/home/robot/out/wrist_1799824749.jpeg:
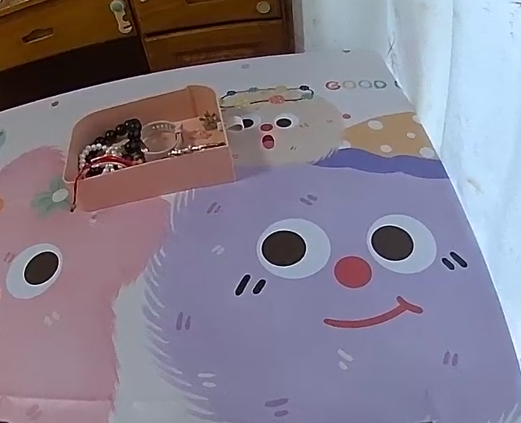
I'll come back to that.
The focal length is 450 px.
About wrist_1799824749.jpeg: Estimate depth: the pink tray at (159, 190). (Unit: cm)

45.9

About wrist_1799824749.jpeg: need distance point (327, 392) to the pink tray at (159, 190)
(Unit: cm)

26.6

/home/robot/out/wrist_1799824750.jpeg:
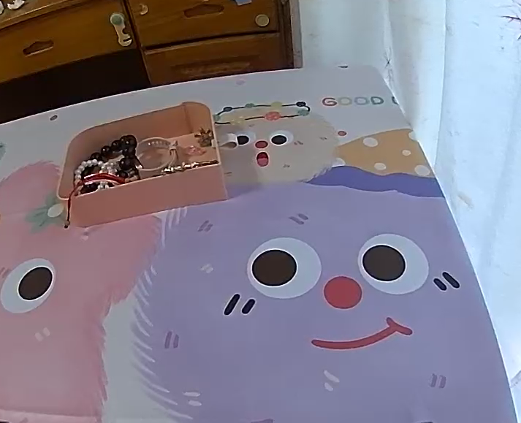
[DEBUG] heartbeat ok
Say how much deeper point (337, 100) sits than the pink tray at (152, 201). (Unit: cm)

12.7

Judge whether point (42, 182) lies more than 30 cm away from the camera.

Yes.

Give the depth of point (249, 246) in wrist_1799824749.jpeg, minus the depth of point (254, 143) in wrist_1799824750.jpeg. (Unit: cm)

-12.1

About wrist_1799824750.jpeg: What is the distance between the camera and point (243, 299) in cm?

38.3

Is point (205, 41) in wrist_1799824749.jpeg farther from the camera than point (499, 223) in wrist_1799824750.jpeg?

Yes.

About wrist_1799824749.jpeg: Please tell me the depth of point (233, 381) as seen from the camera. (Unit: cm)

32.5

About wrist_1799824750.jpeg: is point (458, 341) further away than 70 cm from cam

No.

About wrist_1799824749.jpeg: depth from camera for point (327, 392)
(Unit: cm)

31.3

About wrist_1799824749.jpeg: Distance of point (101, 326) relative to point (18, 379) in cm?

9.3

